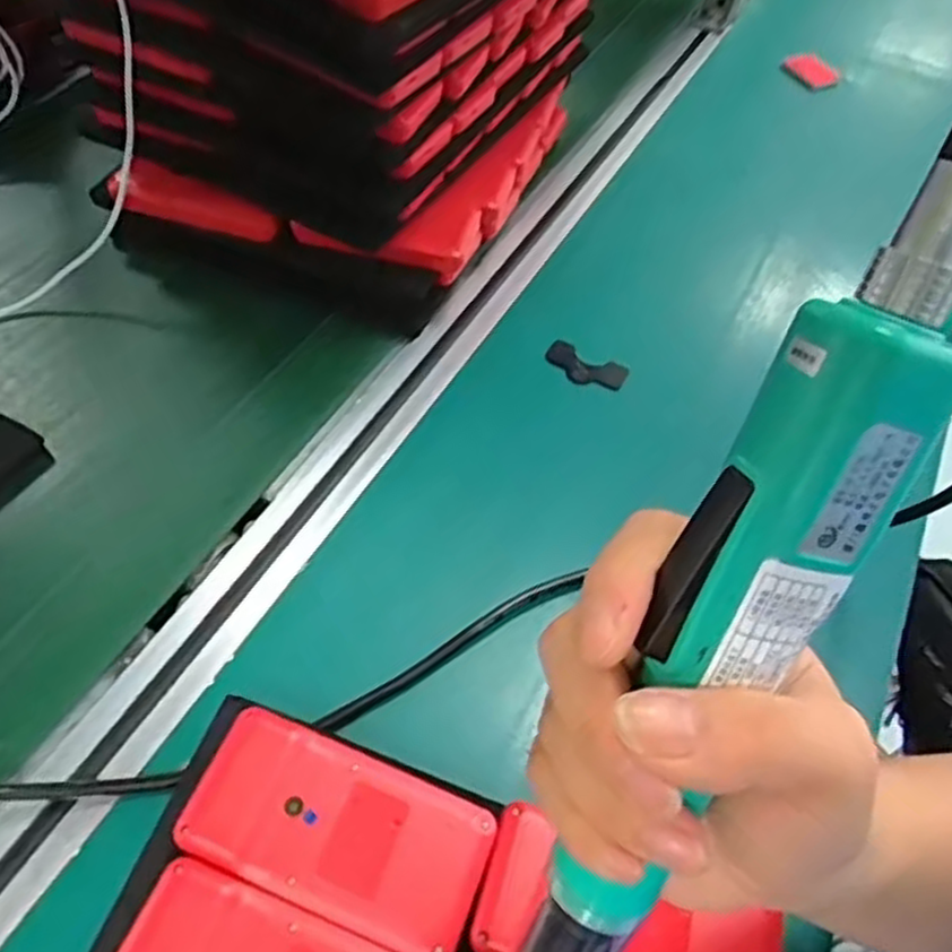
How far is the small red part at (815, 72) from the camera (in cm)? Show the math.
Opposite edges: (789, 55), (833, 87)
Actual size ≈ 5.7 cm
Size in pixels = √((833 - 789)² + (87 - 55)²) = 54 px
Focal length ≈ 840 px
Depth = focal length × actual size / size in pixels = 840 × 5.7 / 54 = 88.7 cm
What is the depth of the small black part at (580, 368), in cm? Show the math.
Opposite edges: (545, 352), (624, 384)
Actual size ≈ 5.7 cm
Size in pixels = √((624 - 545)² + (384 - 352)²) = 85 px
Depth = focal length × actual size / size in pixels = 840 × 5.7 / 85 = 56.3 cm
